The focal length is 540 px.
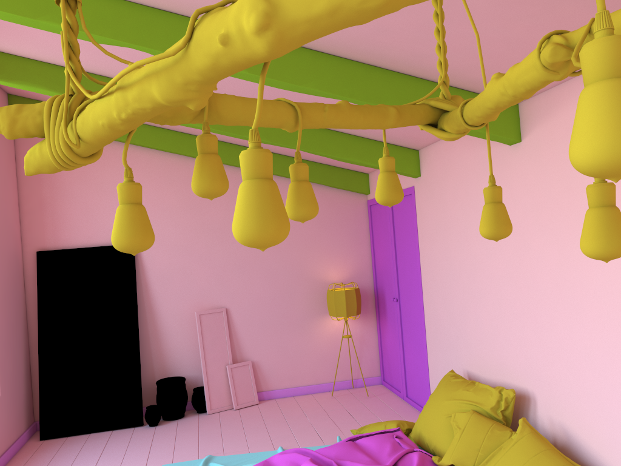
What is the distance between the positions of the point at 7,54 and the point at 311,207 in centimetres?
464

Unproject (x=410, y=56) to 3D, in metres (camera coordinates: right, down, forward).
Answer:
(0.65, -1.18, 3.46)

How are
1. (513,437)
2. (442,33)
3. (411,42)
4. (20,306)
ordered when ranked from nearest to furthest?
(442,33), (411,42), (513,437), (20,306)

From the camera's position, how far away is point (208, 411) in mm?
6718

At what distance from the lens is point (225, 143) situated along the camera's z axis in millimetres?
7030

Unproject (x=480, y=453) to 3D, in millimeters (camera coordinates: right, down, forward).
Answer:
(1177, 1487, 3734)

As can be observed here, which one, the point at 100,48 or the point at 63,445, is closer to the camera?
the point at 100,48

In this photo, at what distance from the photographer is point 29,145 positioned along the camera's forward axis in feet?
21.9

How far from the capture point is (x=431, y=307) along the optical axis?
569cm

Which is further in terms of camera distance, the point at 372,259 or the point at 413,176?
the point at 372,259

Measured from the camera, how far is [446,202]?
517cm

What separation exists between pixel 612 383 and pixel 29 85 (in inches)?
207

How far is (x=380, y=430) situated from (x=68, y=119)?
3.89 metres

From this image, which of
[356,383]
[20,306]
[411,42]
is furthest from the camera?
[356,383]

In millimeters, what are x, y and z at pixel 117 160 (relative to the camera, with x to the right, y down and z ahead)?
(-2464, -1007, 6882)

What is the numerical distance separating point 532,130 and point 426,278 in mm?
2335

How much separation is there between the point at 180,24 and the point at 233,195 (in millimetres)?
3803

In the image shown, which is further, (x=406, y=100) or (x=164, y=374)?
(x=164, y=374)

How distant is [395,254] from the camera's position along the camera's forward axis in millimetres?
6631

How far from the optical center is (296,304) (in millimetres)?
7303

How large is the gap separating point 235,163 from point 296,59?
3569 mm

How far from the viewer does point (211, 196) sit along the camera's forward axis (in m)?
1.45

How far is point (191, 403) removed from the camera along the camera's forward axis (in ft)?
22.9
